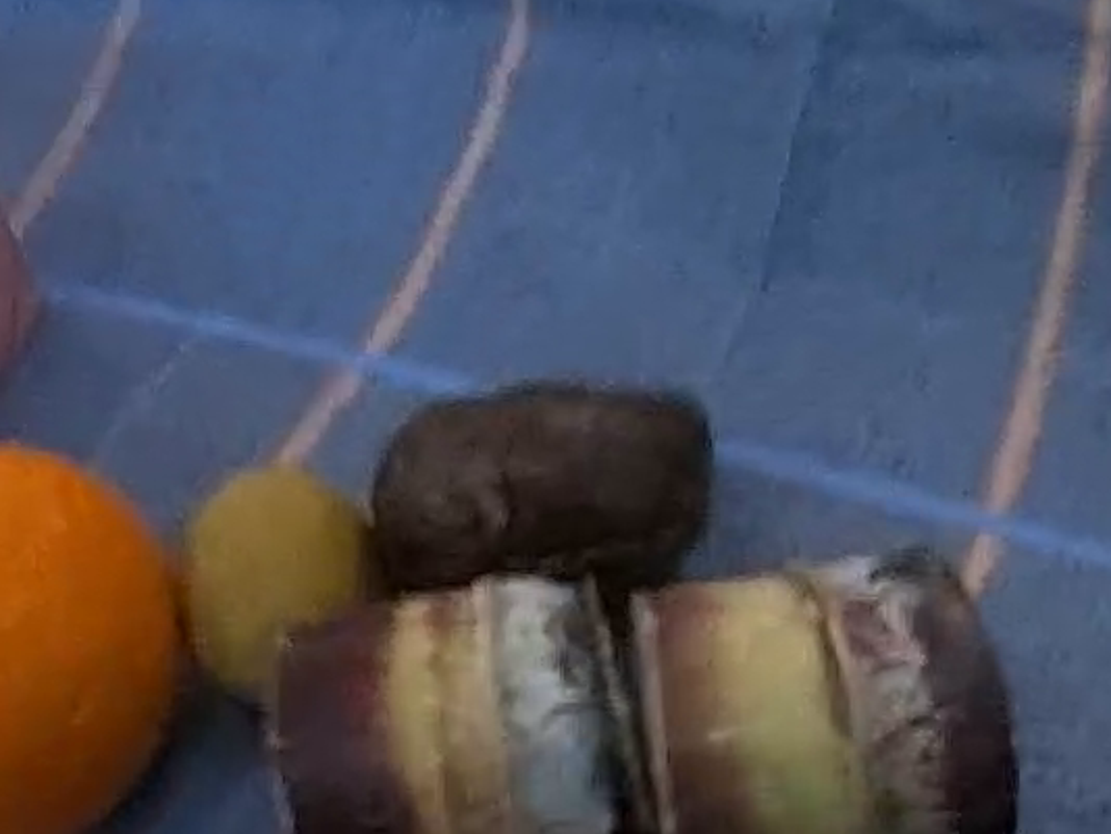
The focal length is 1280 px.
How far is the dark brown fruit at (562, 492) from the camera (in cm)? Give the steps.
Actual size: about 3.6 cm
Endpoints: (371, 484), (710, 499)
Apparent size = sqrt((710 - 371)^2 + (499 - 484)^2) = 339 px
Distance = focal length * actual size / apparent size = 1280 * 3.6 / 339 = 13.6 cm
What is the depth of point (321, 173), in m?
0.196
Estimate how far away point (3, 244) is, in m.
0.184
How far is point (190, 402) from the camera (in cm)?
17.7
